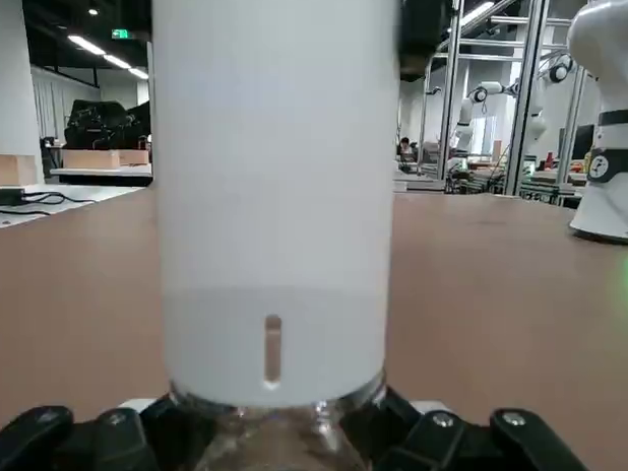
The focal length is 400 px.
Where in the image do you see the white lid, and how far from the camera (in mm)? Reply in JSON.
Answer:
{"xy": [274, 195], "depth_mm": 90}

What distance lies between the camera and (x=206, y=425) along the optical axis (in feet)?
0.332

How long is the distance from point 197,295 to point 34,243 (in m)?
0.538

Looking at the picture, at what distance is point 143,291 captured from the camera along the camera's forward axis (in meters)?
0.358

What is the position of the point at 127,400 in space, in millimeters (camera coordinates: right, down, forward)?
(-98, 87, 204)

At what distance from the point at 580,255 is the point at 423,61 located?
1.913ft

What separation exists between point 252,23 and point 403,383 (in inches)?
8.26

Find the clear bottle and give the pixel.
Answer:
(278, 447)

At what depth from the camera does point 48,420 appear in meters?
0.095

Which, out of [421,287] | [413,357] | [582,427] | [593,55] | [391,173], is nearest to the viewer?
[391,173]

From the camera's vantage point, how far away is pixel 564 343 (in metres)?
0.288

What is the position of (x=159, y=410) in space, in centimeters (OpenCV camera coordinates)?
(-4.1, 4.7, 10.4)

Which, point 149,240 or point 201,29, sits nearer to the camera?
point 201,29

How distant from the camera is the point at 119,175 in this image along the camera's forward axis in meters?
1.928

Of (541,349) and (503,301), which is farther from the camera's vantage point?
(503,301)

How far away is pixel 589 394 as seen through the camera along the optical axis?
0.745 feet

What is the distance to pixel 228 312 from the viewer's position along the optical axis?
0.095m

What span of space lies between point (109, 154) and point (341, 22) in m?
2.348

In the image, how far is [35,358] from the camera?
239 millimetres
